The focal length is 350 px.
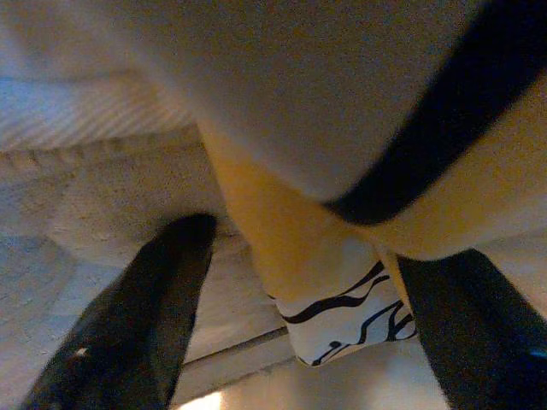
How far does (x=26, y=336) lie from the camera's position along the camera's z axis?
0.365 feet

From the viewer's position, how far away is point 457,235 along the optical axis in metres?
0.067

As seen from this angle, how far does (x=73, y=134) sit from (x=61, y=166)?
0.010 metres

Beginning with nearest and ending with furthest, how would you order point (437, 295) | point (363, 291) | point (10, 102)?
point (10, 102)
point (437, 295)
point (363, 291)

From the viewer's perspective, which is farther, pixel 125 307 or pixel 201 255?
pixel 201 255

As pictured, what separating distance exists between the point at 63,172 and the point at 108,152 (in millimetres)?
10

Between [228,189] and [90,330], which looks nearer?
[90,330]

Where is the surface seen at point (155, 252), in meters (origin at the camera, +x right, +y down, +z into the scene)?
(-0.027, 0.010, 0.076)

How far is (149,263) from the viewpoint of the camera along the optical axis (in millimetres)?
72

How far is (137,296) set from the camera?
0.212 ft

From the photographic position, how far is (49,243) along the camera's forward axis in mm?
87

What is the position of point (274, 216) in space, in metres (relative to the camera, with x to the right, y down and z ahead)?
(-0.001, 0.002, 0.085)

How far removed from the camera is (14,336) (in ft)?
0.368

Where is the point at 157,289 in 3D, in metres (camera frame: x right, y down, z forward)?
(-0.023, 0.016, 0.066)

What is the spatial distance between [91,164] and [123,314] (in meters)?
0.031

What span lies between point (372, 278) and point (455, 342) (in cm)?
4.4

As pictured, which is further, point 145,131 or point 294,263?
point 294,263

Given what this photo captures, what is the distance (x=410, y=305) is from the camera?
0.090m

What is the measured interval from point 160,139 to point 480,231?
0.066 m

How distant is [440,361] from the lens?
0.244ft

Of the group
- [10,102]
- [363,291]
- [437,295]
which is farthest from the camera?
[363,291]

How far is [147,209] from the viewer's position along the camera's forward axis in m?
0.085
